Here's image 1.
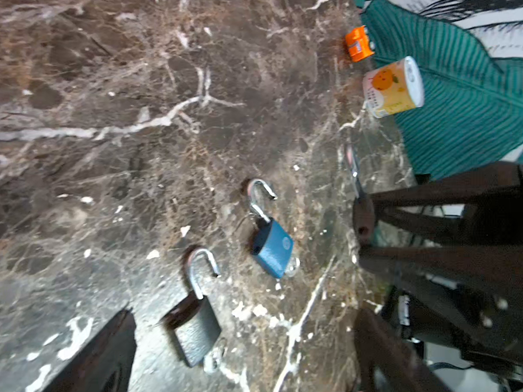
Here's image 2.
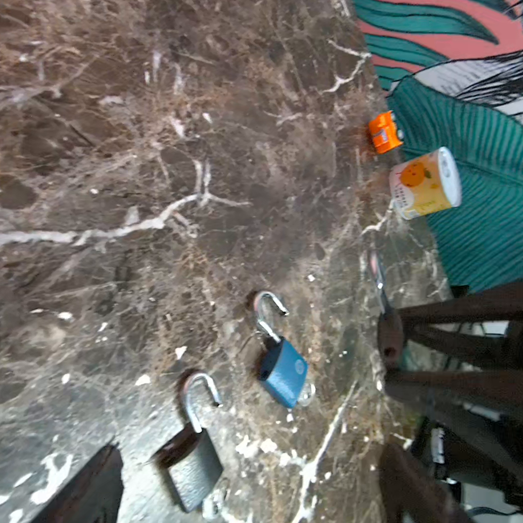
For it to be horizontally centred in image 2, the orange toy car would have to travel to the left.
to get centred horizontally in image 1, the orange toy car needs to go left.
